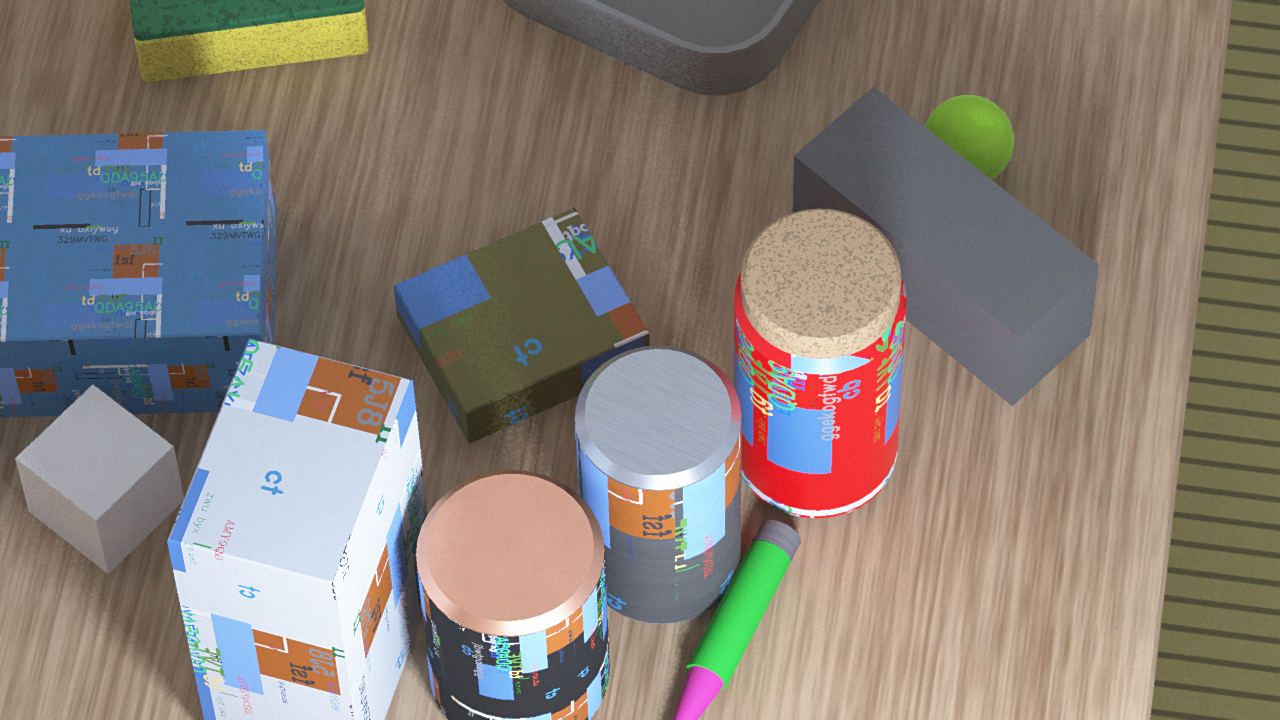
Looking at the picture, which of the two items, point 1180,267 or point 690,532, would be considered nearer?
point 690,532

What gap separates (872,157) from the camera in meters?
2.048

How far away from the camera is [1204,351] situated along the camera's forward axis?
9.557 feet

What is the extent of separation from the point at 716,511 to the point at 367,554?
0.497 feet

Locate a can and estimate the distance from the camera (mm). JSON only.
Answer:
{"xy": [662, 480], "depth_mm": 1896}

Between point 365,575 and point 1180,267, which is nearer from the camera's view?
point 365,575

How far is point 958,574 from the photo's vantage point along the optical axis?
200.9 cm

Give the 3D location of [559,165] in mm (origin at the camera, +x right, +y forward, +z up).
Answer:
(-35, 2116, 85)

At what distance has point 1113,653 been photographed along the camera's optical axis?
198.9 cm

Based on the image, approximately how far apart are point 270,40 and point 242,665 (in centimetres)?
34.1

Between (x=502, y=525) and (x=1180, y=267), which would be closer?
(x=502, y=525)

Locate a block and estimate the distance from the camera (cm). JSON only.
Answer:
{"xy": [954, 244], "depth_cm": 202.5}

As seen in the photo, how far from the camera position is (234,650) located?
1898mm

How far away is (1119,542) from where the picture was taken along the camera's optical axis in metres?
2.016

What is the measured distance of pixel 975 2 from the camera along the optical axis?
7.076 feet

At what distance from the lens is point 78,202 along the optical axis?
2034mm

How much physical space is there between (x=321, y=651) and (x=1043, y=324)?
348mm

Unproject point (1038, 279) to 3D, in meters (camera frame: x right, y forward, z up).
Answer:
(0.166, 2.015, 0.034)

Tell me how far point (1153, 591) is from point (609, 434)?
0.255 m
